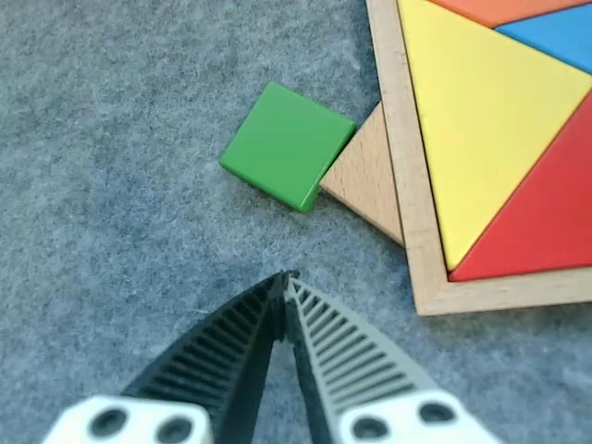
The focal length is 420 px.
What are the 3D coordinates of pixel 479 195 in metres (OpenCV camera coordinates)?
(0.055, -0.008, 0.125)

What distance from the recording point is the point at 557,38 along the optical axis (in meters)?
0.126

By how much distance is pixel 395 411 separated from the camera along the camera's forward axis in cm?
7.6

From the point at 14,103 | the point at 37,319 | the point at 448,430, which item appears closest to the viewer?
the point at 448,430

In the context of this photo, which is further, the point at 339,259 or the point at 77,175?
the point at 77,175

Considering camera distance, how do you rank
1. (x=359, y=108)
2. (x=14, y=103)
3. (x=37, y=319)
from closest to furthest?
(x=359, y=108) → (x=37, y=319) → (x=14, y=103)

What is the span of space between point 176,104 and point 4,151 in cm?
9.0

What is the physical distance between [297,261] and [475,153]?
0.068m

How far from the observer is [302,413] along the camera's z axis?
0.139m

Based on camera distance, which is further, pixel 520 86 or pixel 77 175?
pixel 77 175

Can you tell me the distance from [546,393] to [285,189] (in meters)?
0.100

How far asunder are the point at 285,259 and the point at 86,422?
0.086m

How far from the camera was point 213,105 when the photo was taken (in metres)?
0.168

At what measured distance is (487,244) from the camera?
122 millimetres

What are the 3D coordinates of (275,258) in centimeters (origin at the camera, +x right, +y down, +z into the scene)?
(-0.8, 1.3, 15.1)

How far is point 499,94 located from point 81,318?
0.171m

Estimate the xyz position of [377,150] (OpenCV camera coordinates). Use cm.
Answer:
(2.7, -2.4, 13.8)

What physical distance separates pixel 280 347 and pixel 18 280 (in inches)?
4.72

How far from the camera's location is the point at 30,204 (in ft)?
0.606

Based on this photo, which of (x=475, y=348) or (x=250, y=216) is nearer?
(x=475, y=348)

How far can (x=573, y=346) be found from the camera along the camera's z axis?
0.123 metres

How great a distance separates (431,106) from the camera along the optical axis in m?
0.134

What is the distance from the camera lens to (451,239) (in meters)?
0.126
